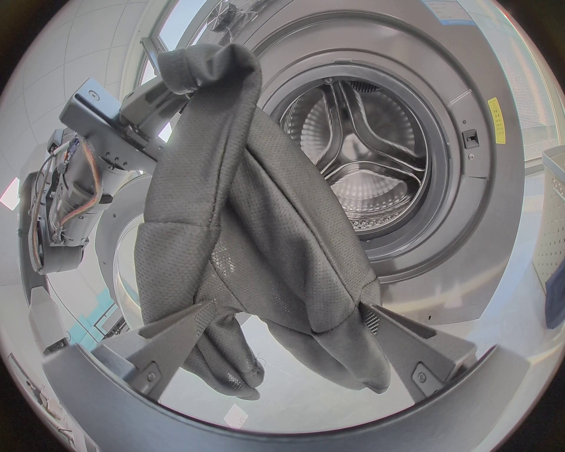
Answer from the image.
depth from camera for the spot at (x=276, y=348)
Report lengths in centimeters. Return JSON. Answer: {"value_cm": 48.3}
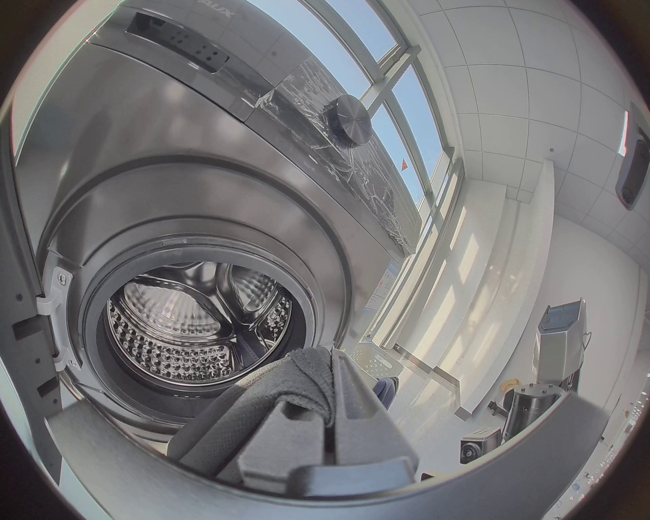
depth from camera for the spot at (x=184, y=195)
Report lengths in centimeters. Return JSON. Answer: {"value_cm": 11.7}
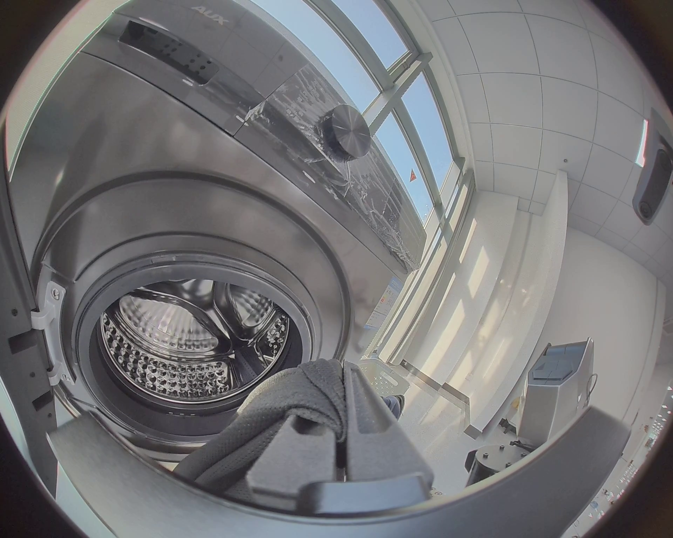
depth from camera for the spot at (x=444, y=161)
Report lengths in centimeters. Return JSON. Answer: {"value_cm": 185.8}
